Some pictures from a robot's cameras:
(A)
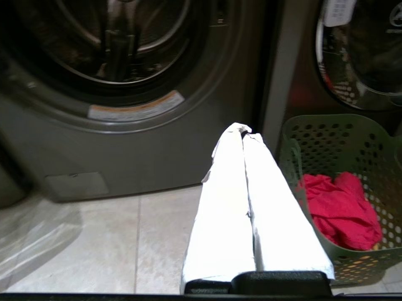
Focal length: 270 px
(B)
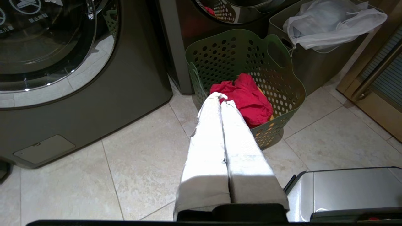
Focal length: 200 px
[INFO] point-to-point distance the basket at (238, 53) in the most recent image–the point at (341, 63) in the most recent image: 46 cm
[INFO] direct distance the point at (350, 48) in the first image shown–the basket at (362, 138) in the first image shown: 27 cm
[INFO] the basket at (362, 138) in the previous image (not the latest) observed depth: 74 cm
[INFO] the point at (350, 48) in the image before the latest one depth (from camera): 61 cm
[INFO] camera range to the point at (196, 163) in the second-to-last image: 86 cm
